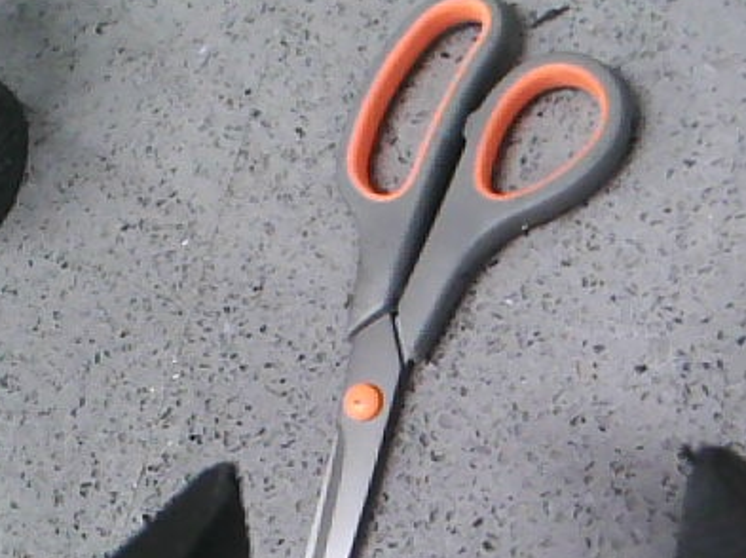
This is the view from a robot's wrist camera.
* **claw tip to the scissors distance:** 14 cm
